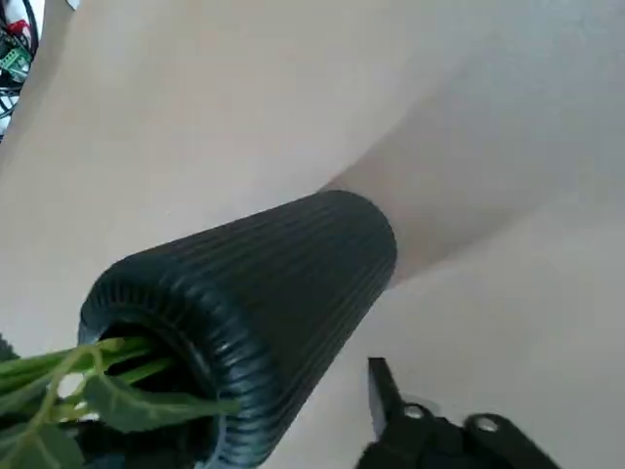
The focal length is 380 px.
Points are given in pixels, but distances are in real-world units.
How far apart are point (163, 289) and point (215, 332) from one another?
0.075 ft

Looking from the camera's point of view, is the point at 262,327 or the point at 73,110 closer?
the point at 262,327

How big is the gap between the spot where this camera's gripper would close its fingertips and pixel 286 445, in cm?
26.9

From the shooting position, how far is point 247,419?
0.124 metres

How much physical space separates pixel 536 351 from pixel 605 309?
0.051m

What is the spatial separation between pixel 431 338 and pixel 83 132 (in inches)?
15.33

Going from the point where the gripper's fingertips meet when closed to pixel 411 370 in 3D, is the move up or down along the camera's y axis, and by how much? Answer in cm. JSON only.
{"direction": "down", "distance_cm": 5.3}

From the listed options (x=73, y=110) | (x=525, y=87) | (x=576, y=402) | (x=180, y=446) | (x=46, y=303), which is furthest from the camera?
(x=46, y=303)

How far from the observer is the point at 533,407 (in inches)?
10.61

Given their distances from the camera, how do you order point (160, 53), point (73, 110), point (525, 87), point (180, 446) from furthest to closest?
point (73, 110)
point (160, 53)
point (525, 87)
point (180, 446)

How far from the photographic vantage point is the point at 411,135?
0.262 meters

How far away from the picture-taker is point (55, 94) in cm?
39.1

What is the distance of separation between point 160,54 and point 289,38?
0.413 ft

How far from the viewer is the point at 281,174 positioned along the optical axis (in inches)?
12.15

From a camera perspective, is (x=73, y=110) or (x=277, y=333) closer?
(x=277, y=333)

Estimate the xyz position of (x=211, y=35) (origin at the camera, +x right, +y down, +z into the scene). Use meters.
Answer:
(-0.083, -0.163, 0.305)

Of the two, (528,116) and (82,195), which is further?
(82,195)

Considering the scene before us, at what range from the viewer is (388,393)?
0.116 m

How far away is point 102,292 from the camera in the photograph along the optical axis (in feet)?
0.459

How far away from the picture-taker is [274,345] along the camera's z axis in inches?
5.09

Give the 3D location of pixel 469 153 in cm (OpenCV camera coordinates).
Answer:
(10.3, -5.5, 25.0)

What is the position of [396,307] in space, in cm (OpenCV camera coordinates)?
(6.5, 5.5, 29.5)

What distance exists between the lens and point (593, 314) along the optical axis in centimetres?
24.1

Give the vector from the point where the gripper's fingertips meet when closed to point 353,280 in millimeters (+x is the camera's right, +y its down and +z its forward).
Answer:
(28, -32, 37)

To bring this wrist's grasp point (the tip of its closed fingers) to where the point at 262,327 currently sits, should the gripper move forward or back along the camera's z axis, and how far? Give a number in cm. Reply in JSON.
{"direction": "back", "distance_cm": 2.8}

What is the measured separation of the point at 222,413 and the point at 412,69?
0.765 ft

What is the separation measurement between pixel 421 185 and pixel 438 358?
5.26 inches
